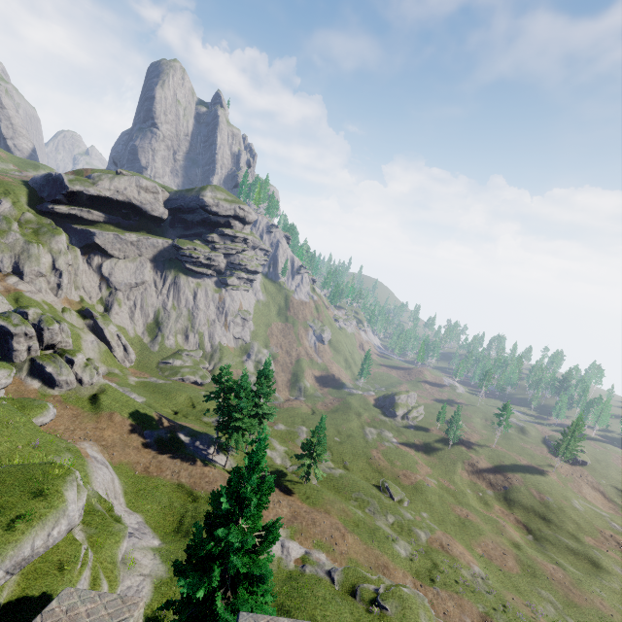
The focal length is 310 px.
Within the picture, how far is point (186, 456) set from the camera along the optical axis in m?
37.8

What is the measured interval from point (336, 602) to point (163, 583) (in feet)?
41.4

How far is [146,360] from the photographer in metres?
67.6

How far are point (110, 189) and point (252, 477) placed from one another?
77893 millimetres

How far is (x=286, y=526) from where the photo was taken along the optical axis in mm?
33562

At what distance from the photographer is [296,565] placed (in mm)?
27531

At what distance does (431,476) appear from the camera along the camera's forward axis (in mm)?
61531

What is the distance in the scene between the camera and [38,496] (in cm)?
1516

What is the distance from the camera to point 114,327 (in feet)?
202

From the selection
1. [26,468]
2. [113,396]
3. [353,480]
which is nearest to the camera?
[26,468]

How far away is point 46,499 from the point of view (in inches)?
595

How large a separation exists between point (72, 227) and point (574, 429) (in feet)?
395

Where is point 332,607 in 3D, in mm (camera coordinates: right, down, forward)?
(1560, 21182, 22188)

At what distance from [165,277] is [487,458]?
3458 inches

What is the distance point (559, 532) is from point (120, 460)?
71453 mm

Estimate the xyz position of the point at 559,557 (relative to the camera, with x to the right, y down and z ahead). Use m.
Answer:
(39.10, 38.79, 48.97)

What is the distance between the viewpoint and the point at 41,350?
38500 millimetres

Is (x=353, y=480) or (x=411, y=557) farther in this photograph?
(x=353, y=480)

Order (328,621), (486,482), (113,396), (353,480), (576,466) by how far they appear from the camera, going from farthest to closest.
(576,466) → (486,482) → (353,480) → (113,396) → (328,621)

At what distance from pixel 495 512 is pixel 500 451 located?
21.4 m

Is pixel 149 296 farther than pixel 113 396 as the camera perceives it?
Yes

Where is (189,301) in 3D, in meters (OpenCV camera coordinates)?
(-30.93, -2.34, 78.88)

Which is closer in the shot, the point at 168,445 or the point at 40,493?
the point at 40,493
